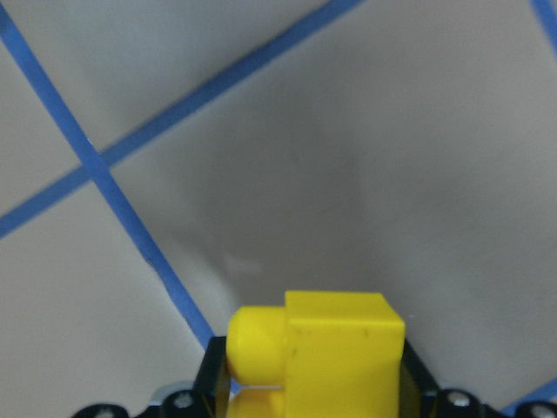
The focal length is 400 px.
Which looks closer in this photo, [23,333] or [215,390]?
[215,390]

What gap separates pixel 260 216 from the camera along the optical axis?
21.9cm

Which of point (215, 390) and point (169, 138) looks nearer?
point (215, 390)

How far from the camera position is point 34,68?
213 millimetres

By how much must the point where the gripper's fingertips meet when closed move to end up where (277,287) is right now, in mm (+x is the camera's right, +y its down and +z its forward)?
(-14, -15, 63)

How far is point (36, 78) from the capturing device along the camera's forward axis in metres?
0.21

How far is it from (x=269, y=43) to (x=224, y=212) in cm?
9.2

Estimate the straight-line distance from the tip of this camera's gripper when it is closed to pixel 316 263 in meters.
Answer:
0.07

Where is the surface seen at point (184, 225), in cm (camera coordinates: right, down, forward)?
(-5.2, 0.8, 22.0)

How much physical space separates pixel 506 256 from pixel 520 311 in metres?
0.03

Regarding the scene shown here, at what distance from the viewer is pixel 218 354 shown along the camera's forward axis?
0.14 meters

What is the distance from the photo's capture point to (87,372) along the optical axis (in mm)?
227

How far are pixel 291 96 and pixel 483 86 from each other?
0.334 feet

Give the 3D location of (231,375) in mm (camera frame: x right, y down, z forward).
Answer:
(-18, 60, 148)

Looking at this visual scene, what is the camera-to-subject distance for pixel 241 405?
0.458ft

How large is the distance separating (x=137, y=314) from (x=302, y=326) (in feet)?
0.43

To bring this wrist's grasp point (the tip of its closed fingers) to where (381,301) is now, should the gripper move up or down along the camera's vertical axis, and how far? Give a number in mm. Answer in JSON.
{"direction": "up", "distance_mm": 25}

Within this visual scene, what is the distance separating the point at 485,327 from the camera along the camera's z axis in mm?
226

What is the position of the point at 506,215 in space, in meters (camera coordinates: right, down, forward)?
(0.123, 0.003, 0.220)

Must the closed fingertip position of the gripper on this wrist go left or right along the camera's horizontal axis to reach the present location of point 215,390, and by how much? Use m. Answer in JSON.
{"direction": "left", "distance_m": 0.032}

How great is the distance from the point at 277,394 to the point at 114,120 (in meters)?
0.16

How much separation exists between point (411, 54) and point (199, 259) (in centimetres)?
15.7

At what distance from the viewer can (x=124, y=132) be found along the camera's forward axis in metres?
0.22

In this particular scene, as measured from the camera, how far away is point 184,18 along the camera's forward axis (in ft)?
0.69
